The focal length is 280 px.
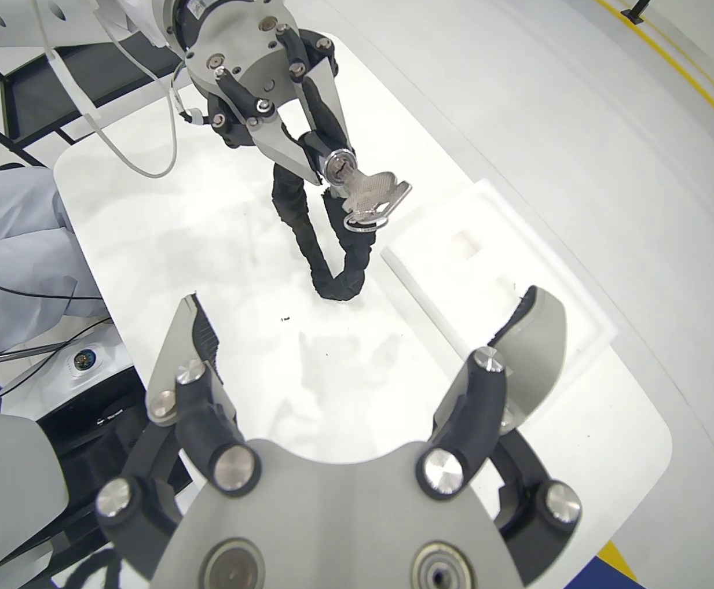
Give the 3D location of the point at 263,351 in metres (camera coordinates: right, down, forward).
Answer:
(-0.136, 0.081, 0.390)

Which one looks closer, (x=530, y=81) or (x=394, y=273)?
(x=394, y=273)

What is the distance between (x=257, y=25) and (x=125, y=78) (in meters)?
0.952

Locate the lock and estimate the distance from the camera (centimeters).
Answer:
(336, 161), 14.1 centimeters

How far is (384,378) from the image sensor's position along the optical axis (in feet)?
1.304

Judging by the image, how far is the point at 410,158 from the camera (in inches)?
18.78

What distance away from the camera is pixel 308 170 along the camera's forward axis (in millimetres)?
151

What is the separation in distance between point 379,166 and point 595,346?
0.443 metres

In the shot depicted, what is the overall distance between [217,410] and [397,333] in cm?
35.3

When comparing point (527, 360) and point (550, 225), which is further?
point (550, 225)

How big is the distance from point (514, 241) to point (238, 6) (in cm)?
42.5

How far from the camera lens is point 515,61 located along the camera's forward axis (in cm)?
137.2

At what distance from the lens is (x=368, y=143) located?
476 mm

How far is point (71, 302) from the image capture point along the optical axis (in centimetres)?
51.7

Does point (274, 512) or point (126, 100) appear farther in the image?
point (126, 100)

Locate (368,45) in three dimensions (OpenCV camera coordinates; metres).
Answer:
(0.056, -1.317, 1.318)

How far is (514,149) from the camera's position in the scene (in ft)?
4.037

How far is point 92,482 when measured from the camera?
1.857ft
